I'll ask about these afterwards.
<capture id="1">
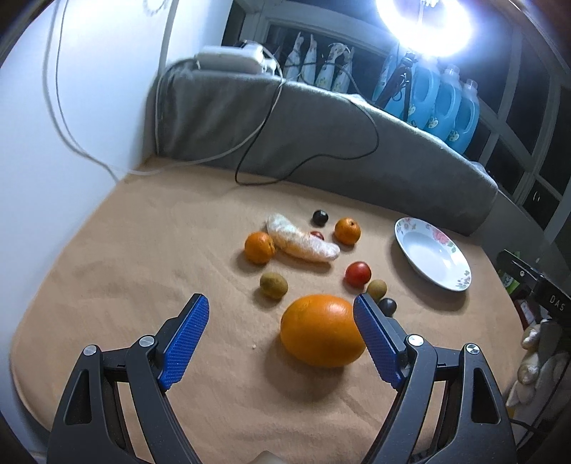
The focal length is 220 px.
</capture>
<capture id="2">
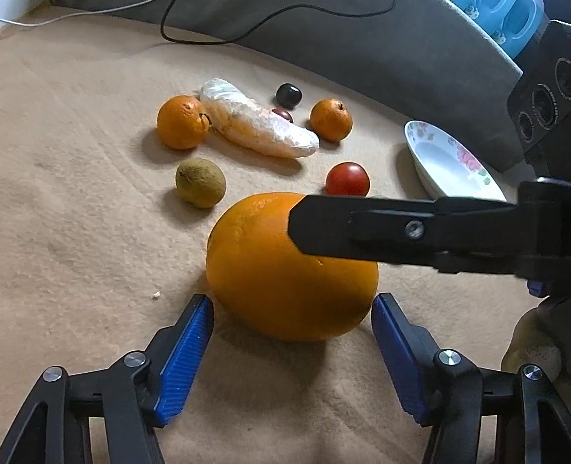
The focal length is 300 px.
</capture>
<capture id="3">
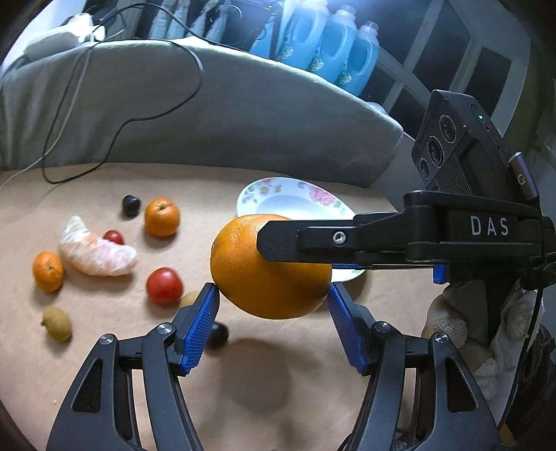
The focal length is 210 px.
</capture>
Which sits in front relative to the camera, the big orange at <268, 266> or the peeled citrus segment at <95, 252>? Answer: The big orange.
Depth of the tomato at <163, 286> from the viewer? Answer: 15.0 centimeters.
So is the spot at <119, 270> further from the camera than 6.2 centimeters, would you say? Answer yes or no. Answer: Yes.
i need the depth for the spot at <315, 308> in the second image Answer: 10.6 centimeters.
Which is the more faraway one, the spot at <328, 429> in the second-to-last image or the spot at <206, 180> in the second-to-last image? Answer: The spot at <206, 180> in the second-to-last image.
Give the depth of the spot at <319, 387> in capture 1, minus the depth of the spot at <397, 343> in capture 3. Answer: 9.7 centimeters.
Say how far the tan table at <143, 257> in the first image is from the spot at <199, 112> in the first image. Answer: 27.9 centimeters.
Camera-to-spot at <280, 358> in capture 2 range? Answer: 13.5 centimeters.
